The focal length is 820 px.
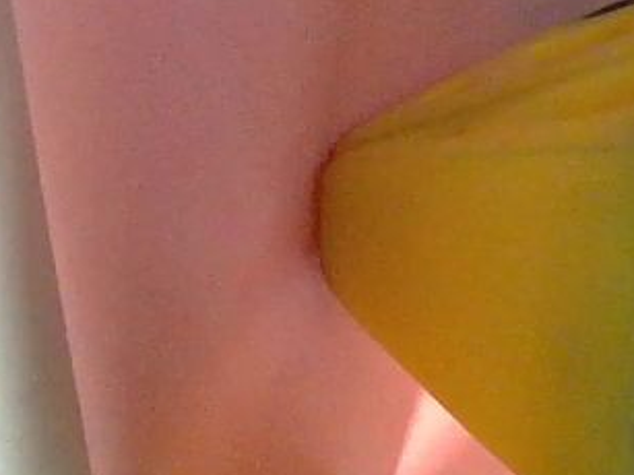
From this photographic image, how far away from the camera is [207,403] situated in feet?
0.263

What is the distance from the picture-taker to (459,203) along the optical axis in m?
0.067

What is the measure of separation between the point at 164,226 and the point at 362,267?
0.019 meters

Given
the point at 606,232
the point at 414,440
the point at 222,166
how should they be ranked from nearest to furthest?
the point at 606,232 → the point at 222,166 → the point at 414,440

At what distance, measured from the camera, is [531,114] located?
67 millimetres

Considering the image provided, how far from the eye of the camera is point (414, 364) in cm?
7.6

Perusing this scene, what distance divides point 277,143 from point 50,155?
22mm

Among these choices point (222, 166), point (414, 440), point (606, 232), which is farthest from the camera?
point (414, 440)

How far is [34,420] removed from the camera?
7.1 centimetres

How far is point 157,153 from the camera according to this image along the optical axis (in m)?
0.073

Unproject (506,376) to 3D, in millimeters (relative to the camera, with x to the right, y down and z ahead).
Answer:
(16, 12, 67)

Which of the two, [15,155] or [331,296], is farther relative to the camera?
[331,296]

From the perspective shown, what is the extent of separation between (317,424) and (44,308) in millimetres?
33

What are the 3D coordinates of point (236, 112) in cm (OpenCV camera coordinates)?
(-0.8, -1.2, 7.7)

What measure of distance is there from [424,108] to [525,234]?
2.6 cm

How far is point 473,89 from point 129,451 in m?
0.049

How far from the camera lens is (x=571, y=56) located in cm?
8.1

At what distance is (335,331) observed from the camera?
0.291 feet

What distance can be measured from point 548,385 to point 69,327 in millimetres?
41

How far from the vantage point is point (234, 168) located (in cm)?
7.8

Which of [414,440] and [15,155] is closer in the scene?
[15,155]

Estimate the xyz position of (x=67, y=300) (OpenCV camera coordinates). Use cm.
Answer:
(-2.2, 0.6, 7.1)
